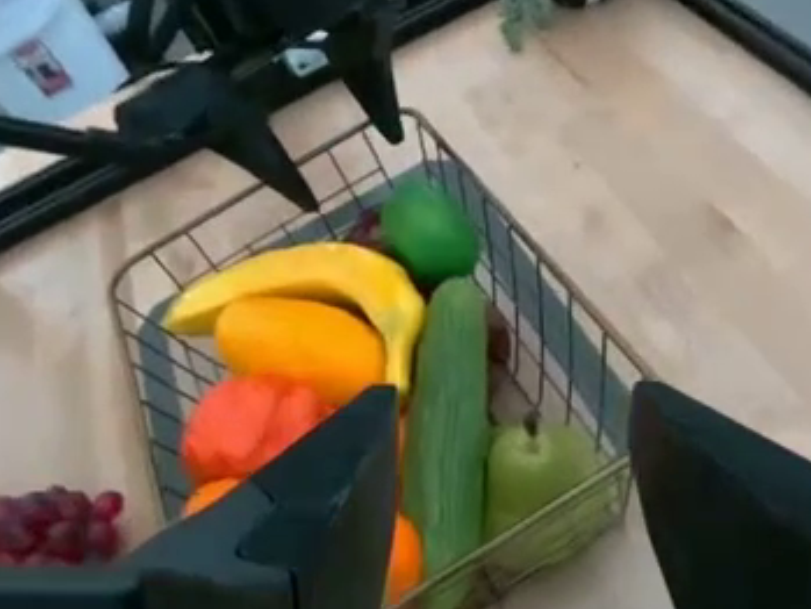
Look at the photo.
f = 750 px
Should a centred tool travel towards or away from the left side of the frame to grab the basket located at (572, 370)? away from
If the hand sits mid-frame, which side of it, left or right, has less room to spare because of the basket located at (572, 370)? right
